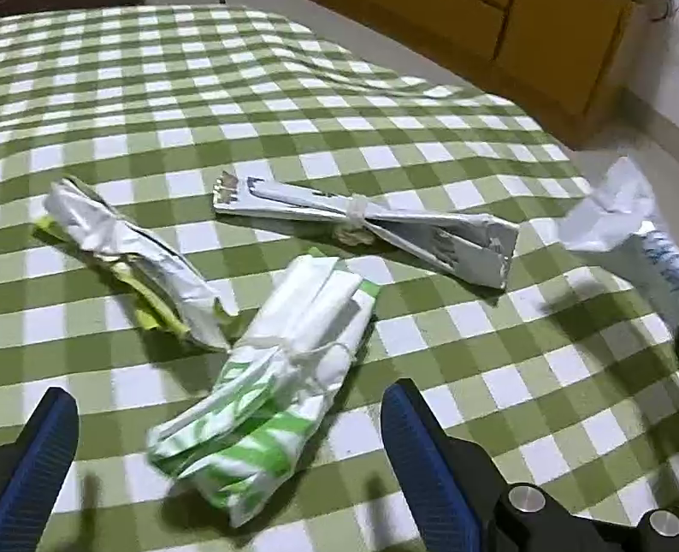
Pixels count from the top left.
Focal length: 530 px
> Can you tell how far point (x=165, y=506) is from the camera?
12.1 cm
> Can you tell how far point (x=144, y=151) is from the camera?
20.0 cm
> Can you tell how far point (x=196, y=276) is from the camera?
14.7 cm
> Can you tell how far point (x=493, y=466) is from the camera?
8.9 cm
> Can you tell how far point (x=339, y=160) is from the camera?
21.5 cm
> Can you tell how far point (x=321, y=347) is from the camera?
13.2 cm
